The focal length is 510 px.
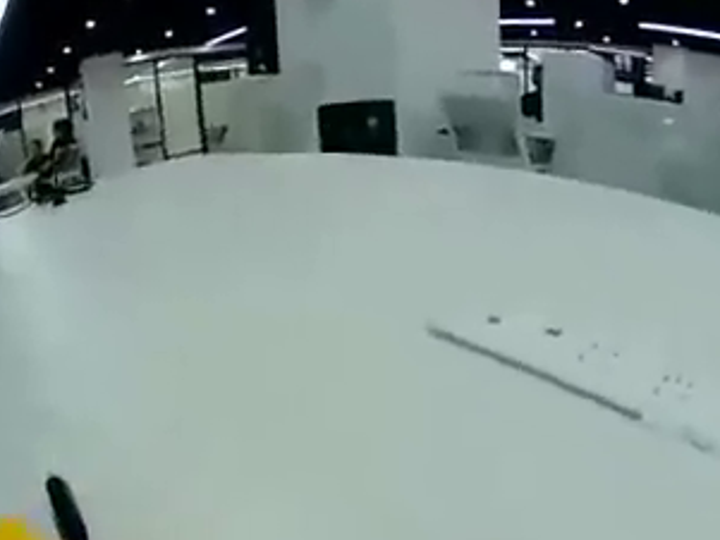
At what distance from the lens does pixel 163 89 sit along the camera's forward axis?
531.5 cm

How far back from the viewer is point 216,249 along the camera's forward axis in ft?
1.545

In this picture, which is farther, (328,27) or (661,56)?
(661,56)

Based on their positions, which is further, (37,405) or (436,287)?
(436,287)

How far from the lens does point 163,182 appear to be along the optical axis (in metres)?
1.045

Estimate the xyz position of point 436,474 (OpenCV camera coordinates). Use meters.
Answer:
(0.028, 0.072, 0.168)

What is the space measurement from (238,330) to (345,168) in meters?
0.665

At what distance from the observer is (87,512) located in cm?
15.5

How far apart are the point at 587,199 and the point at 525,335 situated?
0.449m

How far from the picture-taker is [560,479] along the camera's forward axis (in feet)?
0.523

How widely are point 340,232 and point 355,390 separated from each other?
276mm

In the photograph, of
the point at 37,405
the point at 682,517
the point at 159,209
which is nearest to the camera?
the point at 682,517

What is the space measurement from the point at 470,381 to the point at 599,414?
62 mm

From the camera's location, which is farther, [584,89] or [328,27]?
[328,27]

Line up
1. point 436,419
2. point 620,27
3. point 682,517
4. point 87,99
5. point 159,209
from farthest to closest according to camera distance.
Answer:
point 87,99 > point 620,27 > point 159,209 > point 436,419 > point 682,517

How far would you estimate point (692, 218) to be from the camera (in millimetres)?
563

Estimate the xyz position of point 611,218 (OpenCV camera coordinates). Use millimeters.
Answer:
(283, -72, 526)

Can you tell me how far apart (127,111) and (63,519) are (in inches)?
238.99

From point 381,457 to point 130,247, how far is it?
1.491ft

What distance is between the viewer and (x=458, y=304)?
1.004 feet

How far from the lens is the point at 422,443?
0.607 ft

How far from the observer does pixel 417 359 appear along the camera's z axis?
0.246 m

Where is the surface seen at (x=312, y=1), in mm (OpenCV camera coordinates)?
(-299, -1728, 2852)
